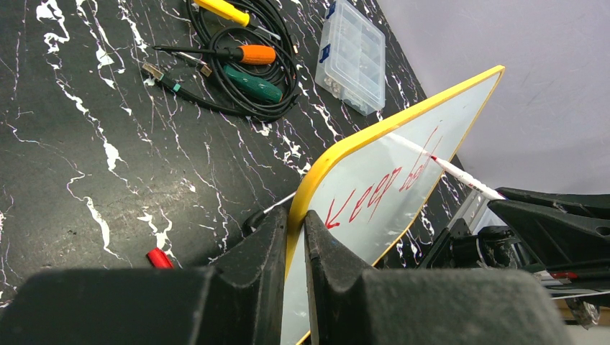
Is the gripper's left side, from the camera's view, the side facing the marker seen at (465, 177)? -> no
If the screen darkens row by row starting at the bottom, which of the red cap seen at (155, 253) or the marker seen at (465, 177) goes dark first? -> the red cap
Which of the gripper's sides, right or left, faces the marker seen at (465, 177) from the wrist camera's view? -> right
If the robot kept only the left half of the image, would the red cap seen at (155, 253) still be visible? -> yes
